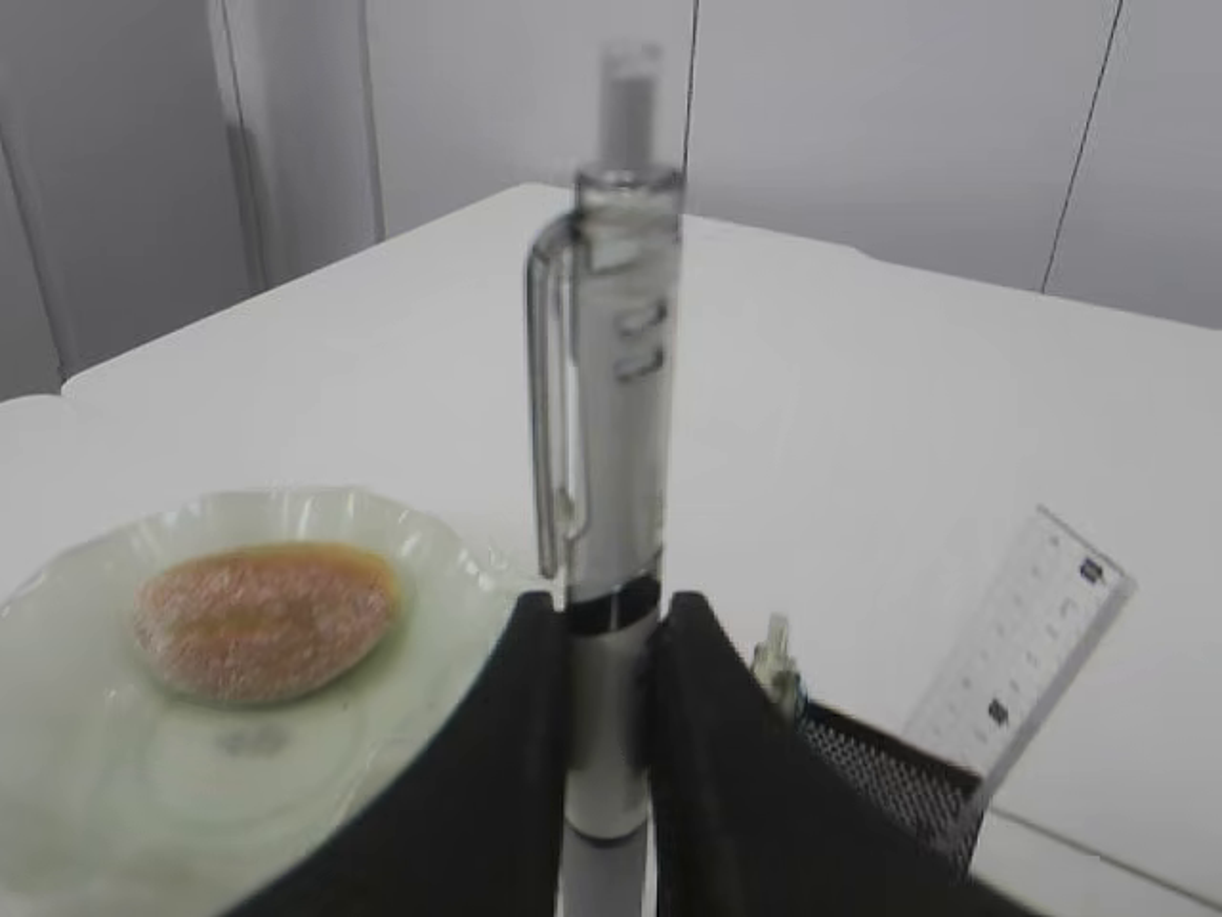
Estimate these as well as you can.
Could you estimate how far the bread at x=266, y=619 is from the camera?
Answer:
around 418 millimeters
the bread at x=266, y=619 how wide
Answer:
around 72 millimeters
How far is the ruler at x=1024, y=650 from where the picture was taken?
Answer:
around 249 millimeters
Report the depth value at the pen holder at x=896, y=778.
Answer:
around 293 millimeters
